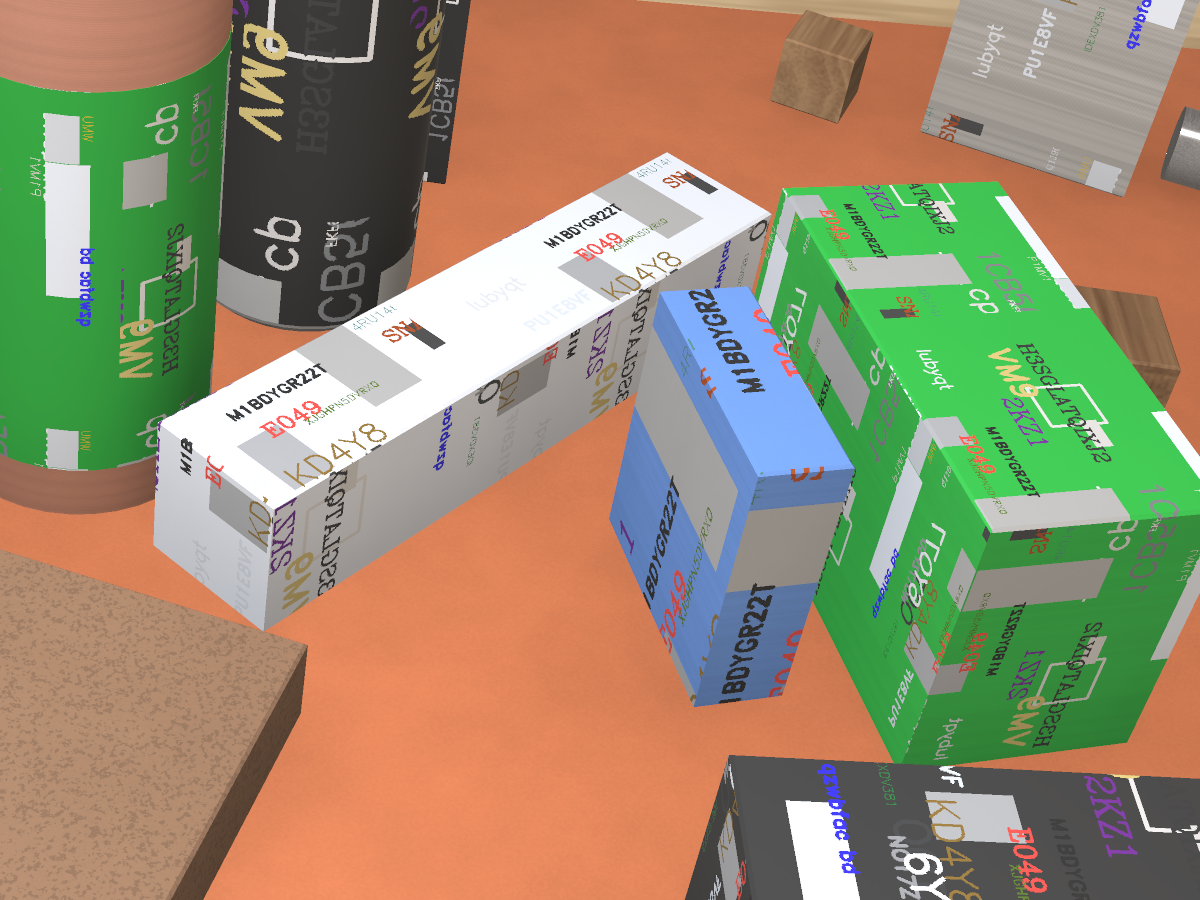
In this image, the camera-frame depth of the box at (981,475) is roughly 18.7 inches.
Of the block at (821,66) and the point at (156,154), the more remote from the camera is the block at (821,66).
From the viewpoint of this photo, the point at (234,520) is 19.7 inches away.
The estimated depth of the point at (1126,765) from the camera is 20.7 inches.
